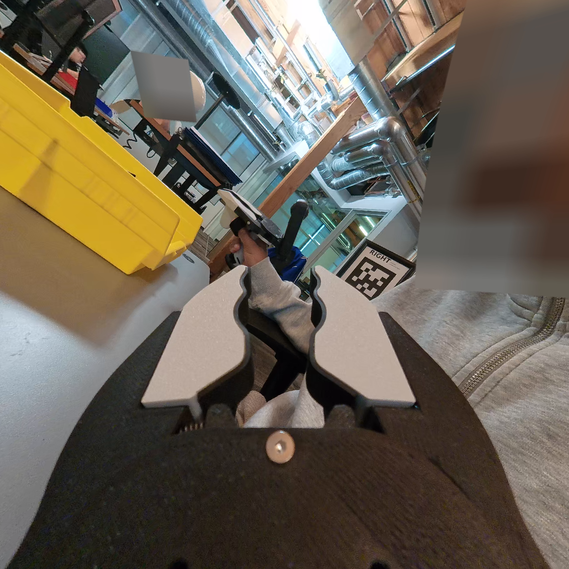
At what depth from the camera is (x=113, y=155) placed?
44.3 cm

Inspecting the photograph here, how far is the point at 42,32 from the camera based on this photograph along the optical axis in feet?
7.936

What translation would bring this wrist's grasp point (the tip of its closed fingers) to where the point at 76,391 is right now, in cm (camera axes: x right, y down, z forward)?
(-12.7, 7.5, 0.4)

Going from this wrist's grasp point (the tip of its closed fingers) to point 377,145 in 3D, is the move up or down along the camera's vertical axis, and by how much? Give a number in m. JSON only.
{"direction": "up", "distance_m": 1.471}

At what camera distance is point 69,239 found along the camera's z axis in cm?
27.3

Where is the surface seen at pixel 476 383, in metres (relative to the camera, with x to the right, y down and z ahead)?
(0.162, 0.084, 0.201)

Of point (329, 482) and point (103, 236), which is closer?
point (329, 482)

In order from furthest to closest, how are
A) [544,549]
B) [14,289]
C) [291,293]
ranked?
[291,293] → [14,289] → [544,549]

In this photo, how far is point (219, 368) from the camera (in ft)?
0.232

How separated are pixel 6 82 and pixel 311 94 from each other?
14.228ft

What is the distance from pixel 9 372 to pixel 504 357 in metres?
0.346

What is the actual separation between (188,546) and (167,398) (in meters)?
0.032

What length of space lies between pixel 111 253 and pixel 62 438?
0.225m

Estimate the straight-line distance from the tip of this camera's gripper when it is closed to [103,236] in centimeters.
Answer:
25.9

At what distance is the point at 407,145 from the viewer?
7.550 ft

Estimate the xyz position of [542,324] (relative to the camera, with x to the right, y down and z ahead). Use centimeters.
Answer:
(22.6, 3.5, 20.9)

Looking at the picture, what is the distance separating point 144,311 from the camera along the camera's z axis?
26.8 cm

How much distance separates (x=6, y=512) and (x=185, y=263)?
1.526 feet

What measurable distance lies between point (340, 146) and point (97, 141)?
3113 millimetres

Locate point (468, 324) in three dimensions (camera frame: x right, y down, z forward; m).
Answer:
(0.190, 0.041, 0.247)

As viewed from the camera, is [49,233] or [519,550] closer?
[519,550]

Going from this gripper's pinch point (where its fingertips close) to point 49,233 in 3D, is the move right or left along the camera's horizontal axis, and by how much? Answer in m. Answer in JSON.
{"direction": "left", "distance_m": 0.250}

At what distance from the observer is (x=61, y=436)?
12.4cm

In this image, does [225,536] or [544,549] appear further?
[544,549]

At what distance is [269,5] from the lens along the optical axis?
3.289 meters

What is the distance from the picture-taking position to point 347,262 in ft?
3.429

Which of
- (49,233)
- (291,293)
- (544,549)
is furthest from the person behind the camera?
(291,293)
